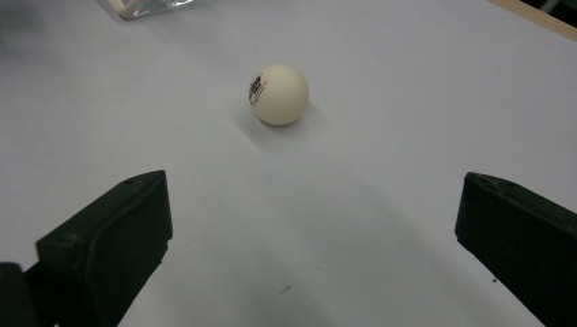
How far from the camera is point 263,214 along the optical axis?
0.546ft

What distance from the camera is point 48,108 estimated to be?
0.196m

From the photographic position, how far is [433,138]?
21.0cm

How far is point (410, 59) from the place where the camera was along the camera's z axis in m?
0.260

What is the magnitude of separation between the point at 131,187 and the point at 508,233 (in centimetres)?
9.6

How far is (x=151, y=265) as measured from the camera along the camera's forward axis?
0.076m

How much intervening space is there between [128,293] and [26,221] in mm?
133

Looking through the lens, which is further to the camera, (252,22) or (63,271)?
(252,22)

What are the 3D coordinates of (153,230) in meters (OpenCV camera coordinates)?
(-0.035, 0.018, 0.077)

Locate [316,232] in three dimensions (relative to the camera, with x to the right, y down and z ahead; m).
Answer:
(0.016, 0.038, 0.163)

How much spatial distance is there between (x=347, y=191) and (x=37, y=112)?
0.208 m

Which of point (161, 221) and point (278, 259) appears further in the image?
point (278, 259)

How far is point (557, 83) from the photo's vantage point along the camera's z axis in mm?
258

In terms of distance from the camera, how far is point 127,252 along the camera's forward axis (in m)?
0.066

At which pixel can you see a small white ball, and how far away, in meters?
(278, 93), 0.178 meters

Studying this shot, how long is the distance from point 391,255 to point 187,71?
7.55 inches

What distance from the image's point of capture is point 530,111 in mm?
235

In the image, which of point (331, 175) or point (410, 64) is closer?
point (331, 175)
